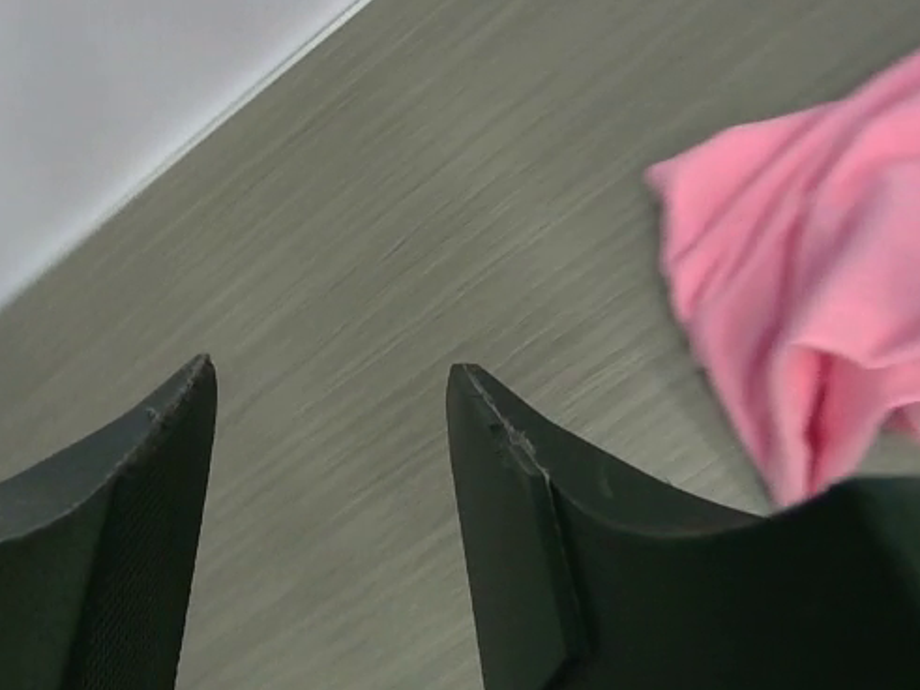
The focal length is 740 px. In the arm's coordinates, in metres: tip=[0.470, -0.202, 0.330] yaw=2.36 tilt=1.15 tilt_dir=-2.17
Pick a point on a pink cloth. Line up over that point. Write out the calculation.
Pink cloth: at (808, 252)
Spot straight below the gripper: (531, 431)
Error right in the image ≈ 0.143 m
Error up in the image ≈ 0.080 m
Image right, in the arm's axes = (cos(yaw), sin(yaw)) = (cos(2.36), sin(2.36)) = (-0.710, 0.704)
Image up, in the arm's axes = (-sin(yaw), cos(yaw)) = (-0.704, -0.710)
Move = error right · image right + error up · image up = 0.143 · (-0.710, 0.704) + 0.080 · (-0.704, -0.710) = (-0.158, 0.044) m
New position = tip + move = (0.470, -0.202) + (-0.158, 0.044) = (0.312, -0.158) m
Distance to move = √((-0.158)² + 0.044²) = 0.164 m
Lined up before the move (within 0.02 m)? 0.164 ≥ 0.02, so no
